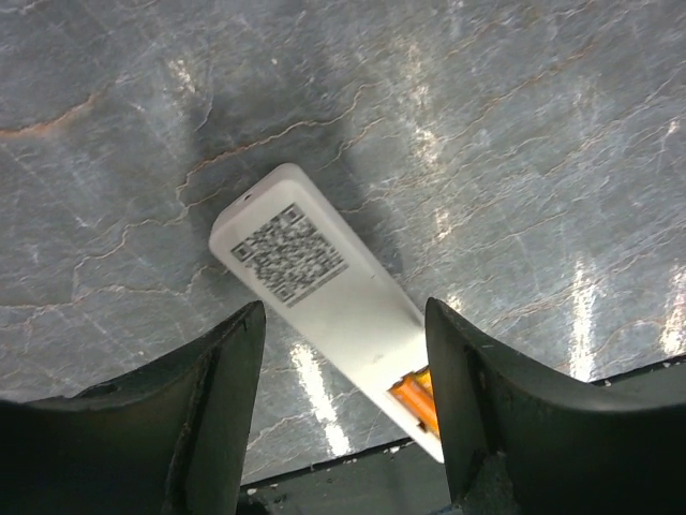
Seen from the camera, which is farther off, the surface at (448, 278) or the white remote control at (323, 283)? the surface at (448, 278)
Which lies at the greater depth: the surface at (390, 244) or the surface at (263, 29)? the surface at (390, 244)
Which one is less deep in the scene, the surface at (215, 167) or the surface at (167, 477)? the surface at (167, 477)
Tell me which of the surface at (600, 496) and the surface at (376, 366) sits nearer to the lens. the surface at (600, 496)
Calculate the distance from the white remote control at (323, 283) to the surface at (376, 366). roughly 4.3 cm
